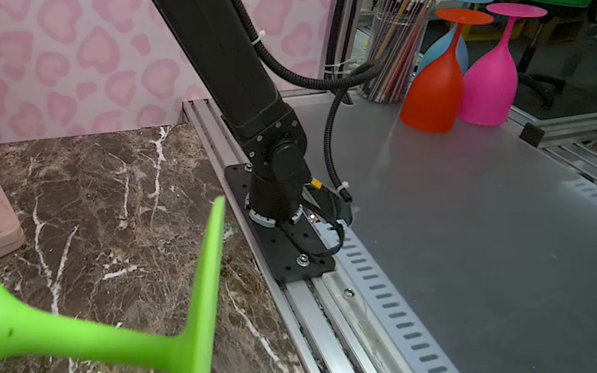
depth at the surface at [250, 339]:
0.395 m.
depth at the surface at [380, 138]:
0.733 m.
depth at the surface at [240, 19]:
0.334 m.
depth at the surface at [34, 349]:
0.093 m.
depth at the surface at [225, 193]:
0.552 m.
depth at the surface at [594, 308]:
0.524 m.
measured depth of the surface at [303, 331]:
0.427 m.
